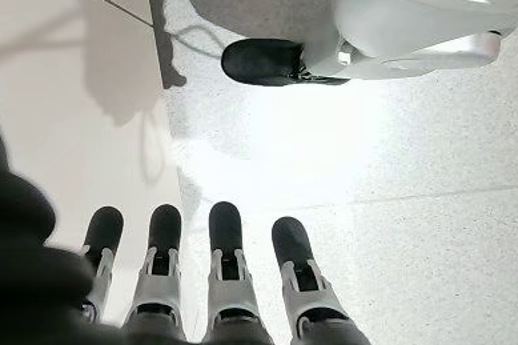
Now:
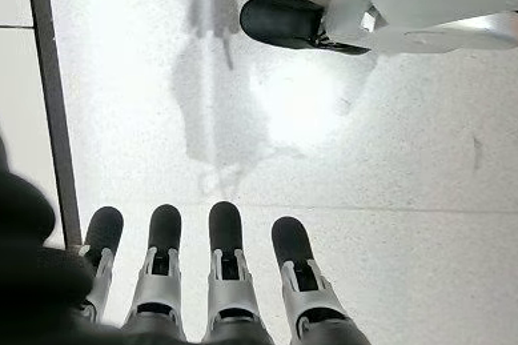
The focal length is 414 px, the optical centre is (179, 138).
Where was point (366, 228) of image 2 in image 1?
out of view
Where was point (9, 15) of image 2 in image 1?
[141, 7]
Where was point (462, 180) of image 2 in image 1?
out of view
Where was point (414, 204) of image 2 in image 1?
out of view
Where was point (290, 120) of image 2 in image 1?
[422, 99]
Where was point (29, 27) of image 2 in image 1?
[151, 24]
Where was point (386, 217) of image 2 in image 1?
out of view
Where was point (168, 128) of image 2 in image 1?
[286, 125]
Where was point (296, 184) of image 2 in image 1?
[436, 169]
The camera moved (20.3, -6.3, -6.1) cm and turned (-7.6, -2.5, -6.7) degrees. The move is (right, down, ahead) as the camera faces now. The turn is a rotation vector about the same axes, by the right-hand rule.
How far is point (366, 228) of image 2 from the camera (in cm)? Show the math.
Same point in image 1: out of view, so can't triangulate
Depth by eye ≈ 65.0 cm
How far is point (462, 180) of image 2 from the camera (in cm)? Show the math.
Same point in image 1: out of view, so can't triangulate
Depth by eye ≈ 61.3 cm
